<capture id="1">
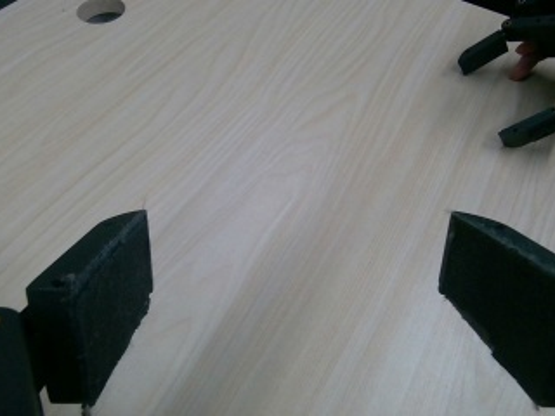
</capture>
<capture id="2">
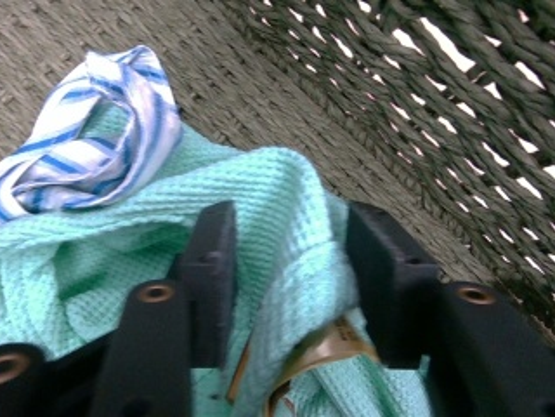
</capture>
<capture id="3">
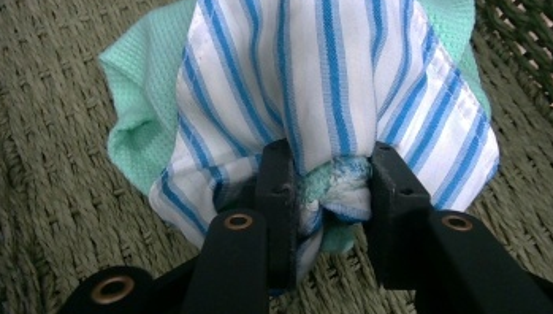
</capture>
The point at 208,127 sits 4.4 inches from the camera.
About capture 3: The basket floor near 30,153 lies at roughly 6.8 inches from the camera.
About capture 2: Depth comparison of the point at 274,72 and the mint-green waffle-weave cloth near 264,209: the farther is the point at 274,72.
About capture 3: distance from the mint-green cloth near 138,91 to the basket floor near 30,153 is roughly 2.9 inches
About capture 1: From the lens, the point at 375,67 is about 14.4 inches away.
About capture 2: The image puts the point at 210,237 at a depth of 3.2 inches.
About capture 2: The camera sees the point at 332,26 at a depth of 4.8 inches.
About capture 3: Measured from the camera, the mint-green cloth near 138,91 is 5.7 inches away.
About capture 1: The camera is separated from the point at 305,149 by 12.0 inches.
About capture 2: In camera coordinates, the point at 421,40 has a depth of 3.9 inches.
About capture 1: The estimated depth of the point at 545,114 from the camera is 11.6 inches.
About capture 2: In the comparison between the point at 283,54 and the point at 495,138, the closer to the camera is the point at 495,138.
